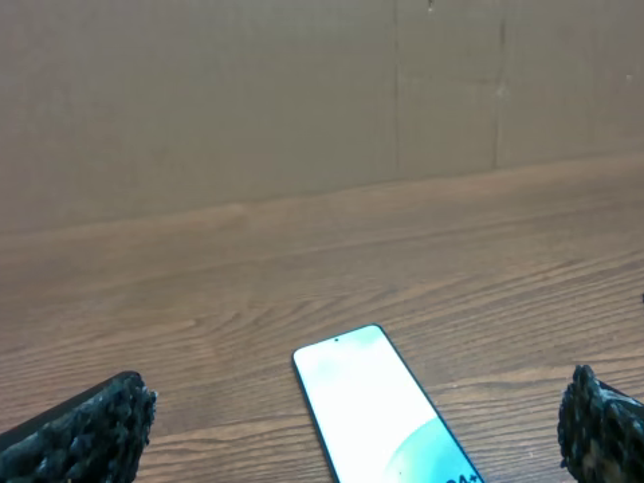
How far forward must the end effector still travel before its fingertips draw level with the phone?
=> roughly 11.6cm
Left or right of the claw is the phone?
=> right
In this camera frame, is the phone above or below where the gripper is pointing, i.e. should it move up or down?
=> down
